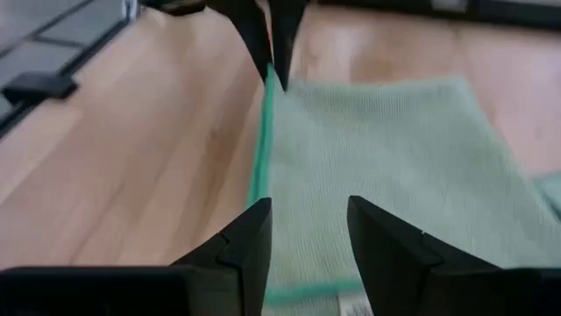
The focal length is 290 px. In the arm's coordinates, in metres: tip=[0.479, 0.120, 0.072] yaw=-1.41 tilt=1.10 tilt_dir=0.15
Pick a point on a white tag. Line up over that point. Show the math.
White tag: pixel (353, 302)
Going straight down, the gripper lands at: (296, 278)
Error right in the picture ~ 0.031 m
Error up in the picture ~ -0.012 m
Picture right, in the arm's axes = (cos(yaw), sin(yaw)) = (cos(-1.41), sin(-1.41)) = (0.160, -0.987)
Picture up, in the arm's axes = (-sin(yaw), cos(yaw)) = (0.987, 0.160)
Move = error right * picture right + error up * picture up = 0.031 * (0.160, -0.987) + (-0.012) * (0.987, 0.160) = (-0.007, -0.033) m
New position = tip + move = (0.479, 0.120) + (-0.007, -0.033) = (0.472, 0.087) m
Length of the move = sqrt((-0.007)**2 + (-0.033)**2) = 0.034 m
Already lined up (within 0.02 m)? 0.034 >= 0.02, so no
